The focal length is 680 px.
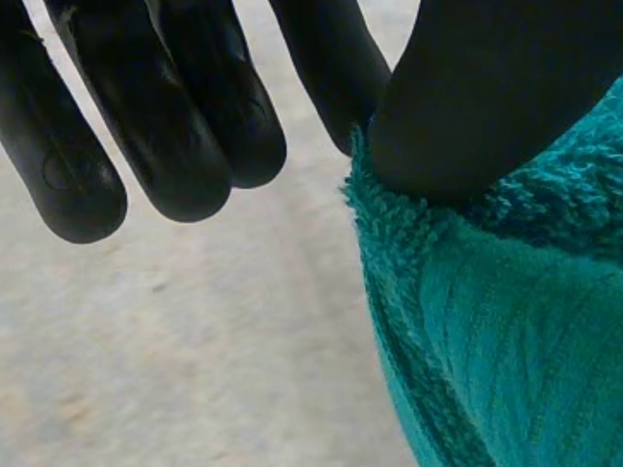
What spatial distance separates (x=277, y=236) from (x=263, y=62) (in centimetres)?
19.9

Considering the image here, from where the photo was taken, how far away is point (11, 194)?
651 millimetres

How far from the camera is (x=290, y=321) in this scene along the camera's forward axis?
682 millimetres

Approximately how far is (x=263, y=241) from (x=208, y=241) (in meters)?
0.057

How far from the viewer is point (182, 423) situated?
0.637 m

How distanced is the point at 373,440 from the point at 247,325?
0.167m

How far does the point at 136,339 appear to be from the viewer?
64.6cm

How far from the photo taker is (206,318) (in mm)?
665

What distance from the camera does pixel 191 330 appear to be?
0.659 m

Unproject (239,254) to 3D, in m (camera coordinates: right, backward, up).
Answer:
(-0.074, -0.687, -0.022)

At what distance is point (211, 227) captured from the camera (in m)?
0.688

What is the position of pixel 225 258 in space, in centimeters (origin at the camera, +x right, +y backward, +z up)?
(-8.8, -68.3, -2.5)

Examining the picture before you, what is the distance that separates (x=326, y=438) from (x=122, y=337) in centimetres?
22.2

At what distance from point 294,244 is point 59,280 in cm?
23.8

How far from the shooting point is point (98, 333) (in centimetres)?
63.9

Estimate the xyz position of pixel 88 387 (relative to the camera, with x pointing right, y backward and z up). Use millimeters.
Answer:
(-211, -626, -146)

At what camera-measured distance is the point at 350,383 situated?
681 millimetres

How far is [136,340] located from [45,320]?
3.50 inches
